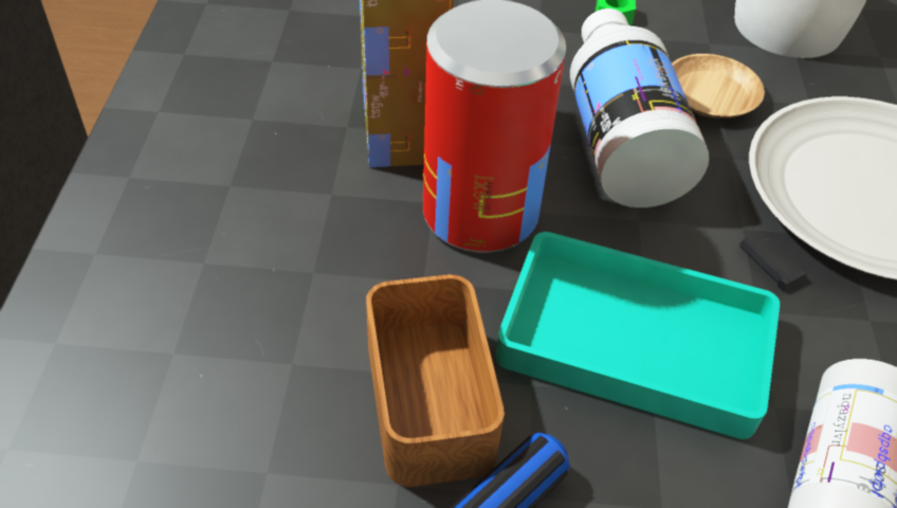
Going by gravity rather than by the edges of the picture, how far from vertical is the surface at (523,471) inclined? 82°
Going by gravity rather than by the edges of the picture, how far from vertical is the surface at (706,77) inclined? 90°
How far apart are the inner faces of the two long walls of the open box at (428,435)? 4.7 cm
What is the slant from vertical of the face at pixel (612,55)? 64°
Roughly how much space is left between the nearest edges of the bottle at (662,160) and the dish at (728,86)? 1.2 cm
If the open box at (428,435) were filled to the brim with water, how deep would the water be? 3.7 cm
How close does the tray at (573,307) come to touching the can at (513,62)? 1.0 cm
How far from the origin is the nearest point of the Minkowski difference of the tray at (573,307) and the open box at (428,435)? 1.1 cm
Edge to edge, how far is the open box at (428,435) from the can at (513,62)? 4.7 cm
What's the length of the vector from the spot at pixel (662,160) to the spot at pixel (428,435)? 20.2 cm
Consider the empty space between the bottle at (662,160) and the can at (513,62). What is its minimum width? 3.2 cm
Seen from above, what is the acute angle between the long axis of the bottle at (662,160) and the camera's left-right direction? 84°
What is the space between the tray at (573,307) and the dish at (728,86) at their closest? 14.1 cm
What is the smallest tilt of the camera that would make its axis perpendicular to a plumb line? 49°
